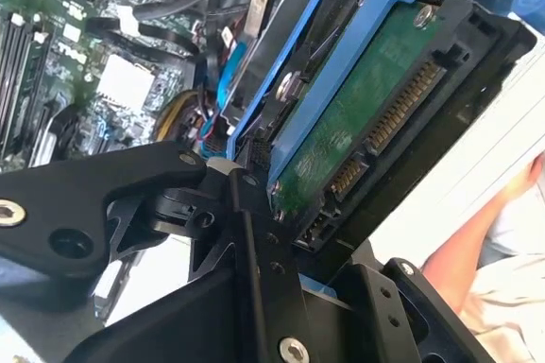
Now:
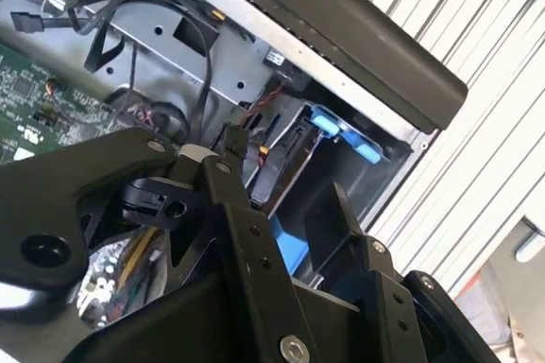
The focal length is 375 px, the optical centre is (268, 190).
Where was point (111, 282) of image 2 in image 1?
hidden
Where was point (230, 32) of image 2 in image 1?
out of view
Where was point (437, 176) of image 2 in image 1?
hidden
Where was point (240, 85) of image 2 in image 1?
out of view
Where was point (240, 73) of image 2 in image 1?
out of view
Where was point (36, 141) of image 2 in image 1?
[80, 17]
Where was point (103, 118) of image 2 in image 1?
out of view
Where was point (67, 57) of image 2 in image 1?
out of view
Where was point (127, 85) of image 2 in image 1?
out of view
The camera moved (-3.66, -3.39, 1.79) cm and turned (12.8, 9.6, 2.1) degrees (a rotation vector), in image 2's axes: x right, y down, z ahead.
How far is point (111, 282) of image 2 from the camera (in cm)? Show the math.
Match in image 1: hidden, so can't triangulate
Depth by eye ~ 28.6 cm
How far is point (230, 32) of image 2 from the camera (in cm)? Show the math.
Match in image 1: out of view, so can't triangulate
Depth by eye ~ 23.8 cm
